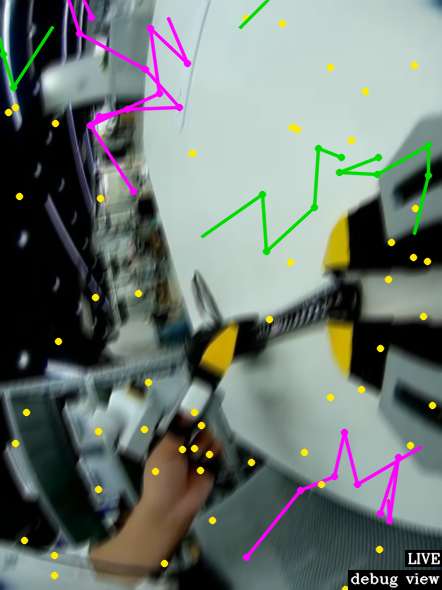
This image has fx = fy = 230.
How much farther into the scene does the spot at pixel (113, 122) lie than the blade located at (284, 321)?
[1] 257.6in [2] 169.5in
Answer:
2
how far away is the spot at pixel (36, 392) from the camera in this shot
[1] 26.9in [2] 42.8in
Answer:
2
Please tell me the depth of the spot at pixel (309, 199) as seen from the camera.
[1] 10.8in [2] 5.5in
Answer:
2
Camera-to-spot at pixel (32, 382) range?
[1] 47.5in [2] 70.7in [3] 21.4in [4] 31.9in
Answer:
4
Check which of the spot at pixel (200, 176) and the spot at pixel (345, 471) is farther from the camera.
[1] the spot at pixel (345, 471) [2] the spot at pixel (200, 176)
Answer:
2
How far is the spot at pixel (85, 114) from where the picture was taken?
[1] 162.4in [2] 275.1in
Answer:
1
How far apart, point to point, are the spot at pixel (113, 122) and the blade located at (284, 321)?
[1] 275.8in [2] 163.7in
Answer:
1
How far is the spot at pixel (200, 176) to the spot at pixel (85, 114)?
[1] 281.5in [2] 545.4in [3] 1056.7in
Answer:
1
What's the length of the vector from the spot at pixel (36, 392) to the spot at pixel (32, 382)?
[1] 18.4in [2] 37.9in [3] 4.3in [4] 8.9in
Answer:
1
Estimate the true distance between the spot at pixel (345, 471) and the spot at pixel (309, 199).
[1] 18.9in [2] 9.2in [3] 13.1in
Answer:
2
